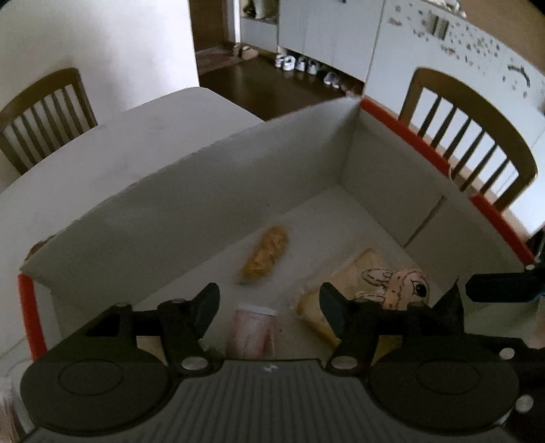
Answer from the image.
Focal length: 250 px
Of the spot at pixel [280, 79] and the spot at pixel [187, 377], the one with the larger depth is the spot at pixel [280, 79].
Measured from the camera, the spot at pixel [420, 230] is 20 centimetres away.
The photo places the spot at pixel [185, 49] at a depth of 90 centimetres.
From the lens, the spot at pixel [281, 23] is about 177 centimetres away.
distance from the spot at pixel [309, 228] to the spot at pixel [187, 377] is roughly 20 centimetres
